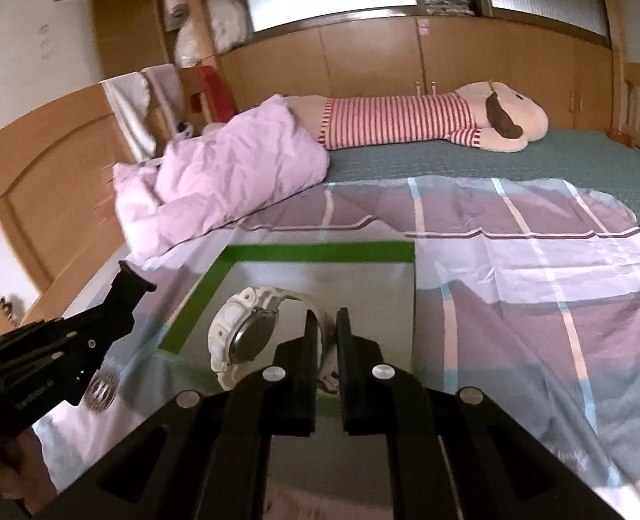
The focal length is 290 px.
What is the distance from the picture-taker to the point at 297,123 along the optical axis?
676 mm

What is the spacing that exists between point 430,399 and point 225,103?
1.263 m

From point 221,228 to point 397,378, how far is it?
1.956 feet

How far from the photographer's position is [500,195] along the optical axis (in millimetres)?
495

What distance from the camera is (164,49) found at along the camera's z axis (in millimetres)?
964

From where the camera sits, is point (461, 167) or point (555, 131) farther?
point (555, 131)

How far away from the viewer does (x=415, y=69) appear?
2.883ft

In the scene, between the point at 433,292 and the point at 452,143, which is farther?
the point at 452,143

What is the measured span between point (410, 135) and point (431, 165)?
0.212m

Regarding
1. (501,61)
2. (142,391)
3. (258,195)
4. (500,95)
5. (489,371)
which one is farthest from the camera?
(501,61)

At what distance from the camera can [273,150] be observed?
63.1cm

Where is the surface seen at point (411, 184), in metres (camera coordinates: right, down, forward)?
(0.207, -0.170, 0.605)

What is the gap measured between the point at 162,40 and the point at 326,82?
0.911 metres

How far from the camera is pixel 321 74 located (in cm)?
96.6

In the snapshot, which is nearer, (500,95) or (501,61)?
(500,95)

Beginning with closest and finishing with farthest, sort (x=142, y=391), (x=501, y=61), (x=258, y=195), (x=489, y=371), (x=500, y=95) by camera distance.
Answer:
1. (x=489, y=371)
2. (x=142, y=391)
3. (x=258, y=195)
4. (x=500, y=95)
5. (x=501, y=61)

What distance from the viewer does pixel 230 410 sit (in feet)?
0.209

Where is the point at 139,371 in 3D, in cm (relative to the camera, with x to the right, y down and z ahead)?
(-25.9, 16.4, 32.7)

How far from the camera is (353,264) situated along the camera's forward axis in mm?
379

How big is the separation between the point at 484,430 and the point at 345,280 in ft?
1.056

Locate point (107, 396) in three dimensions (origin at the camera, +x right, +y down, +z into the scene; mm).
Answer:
(-316, 208, 299)

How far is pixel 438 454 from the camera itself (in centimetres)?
4.7

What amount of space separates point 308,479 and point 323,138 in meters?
0.904
